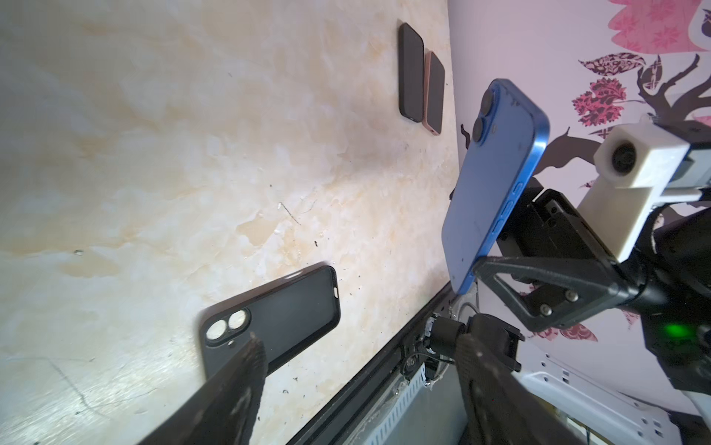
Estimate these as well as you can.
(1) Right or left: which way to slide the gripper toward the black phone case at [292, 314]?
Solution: left
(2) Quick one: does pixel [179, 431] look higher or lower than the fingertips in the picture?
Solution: lower
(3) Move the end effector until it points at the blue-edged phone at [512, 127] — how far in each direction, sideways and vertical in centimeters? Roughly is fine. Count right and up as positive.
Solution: [9, 7]
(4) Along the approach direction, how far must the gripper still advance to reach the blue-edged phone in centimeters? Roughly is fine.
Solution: 8
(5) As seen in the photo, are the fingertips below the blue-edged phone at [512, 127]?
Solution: yes
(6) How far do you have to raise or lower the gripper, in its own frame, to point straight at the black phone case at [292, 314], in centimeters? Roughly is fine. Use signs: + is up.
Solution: -12
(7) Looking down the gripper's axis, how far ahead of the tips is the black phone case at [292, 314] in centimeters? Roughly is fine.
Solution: 13
